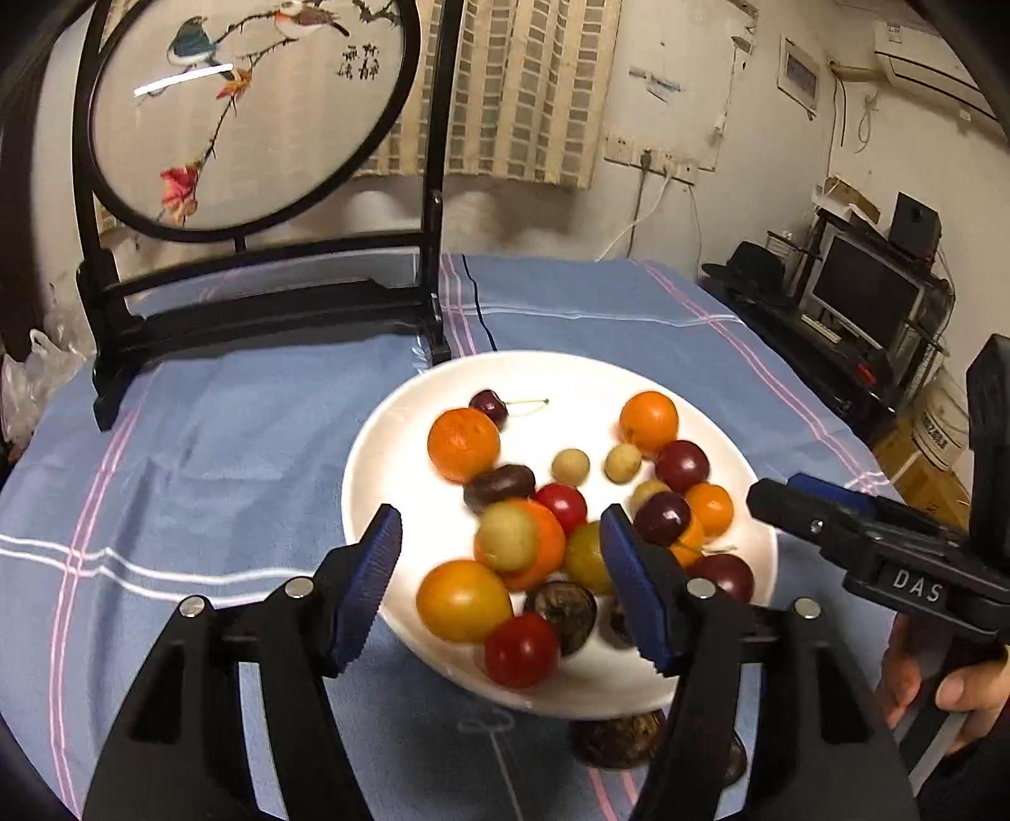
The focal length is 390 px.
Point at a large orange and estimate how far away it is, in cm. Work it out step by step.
Position in the image: (464, 443)
Edges: (432, 460), (494, 425)
Apparent span = √((494 − 432)² + (460 − 425)²) = 71 px
Physical span ≈ 4.1 cm
Depth = focal length × physical span ÷ apparent span = 390 × 4.1 ÷ 71 = 22.5 cm
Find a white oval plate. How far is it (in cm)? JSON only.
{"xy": [605, 683], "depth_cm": 13.7}
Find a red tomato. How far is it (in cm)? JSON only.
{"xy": [521, 648], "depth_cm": 12.0}
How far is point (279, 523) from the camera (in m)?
0.193
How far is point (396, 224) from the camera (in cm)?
88.7
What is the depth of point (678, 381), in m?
0.361
